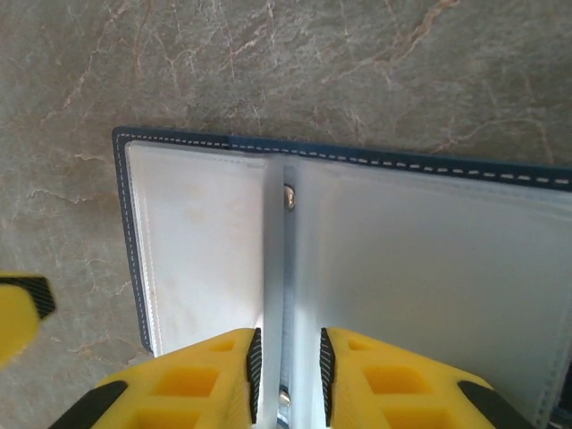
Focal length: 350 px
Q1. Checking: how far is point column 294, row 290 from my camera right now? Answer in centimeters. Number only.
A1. 10.5

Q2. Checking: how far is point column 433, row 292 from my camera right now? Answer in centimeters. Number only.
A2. 8.2

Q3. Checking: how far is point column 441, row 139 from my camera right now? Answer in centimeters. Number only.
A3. 7.9

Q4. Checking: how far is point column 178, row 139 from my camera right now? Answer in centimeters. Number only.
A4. 12.4

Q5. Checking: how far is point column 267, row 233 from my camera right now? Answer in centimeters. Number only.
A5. 10.1

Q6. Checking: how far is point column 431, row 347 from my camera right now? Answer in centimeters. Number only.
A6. 8.6

